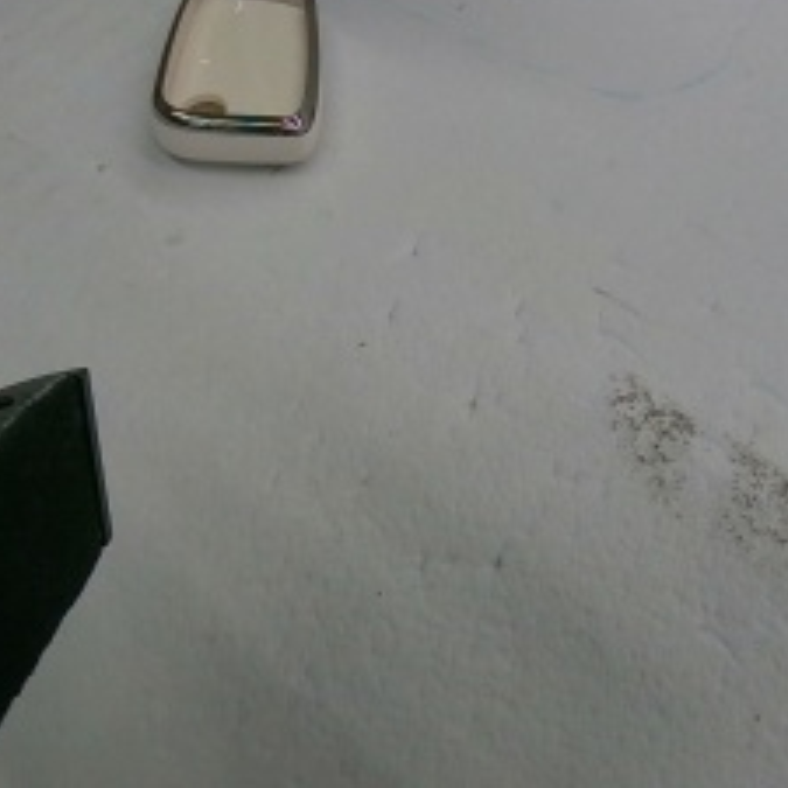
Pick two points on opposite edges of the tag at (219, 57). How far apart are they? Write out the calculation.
Real size ≈ 3.9 cm
Endpoints: (162, 57), (320, 57)
Size in pixels = 320 − 162 = 158 px
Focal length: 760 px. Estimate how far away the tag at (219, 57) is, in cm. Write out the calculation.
Distance from the camera = focal length × real size / size in pixels = 760 × 3.9 / 158 = 18.8 cm
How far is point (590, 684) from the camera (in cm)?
12.8
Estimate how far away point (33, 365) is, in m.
0.16
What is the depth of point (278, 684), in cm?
12.6
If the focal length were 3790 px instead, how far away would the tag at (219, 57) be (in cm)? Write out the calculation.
Distance from the camera = focal length × real size / size in pixels = 3790 × 3.9 / 158 = 93.6 cm
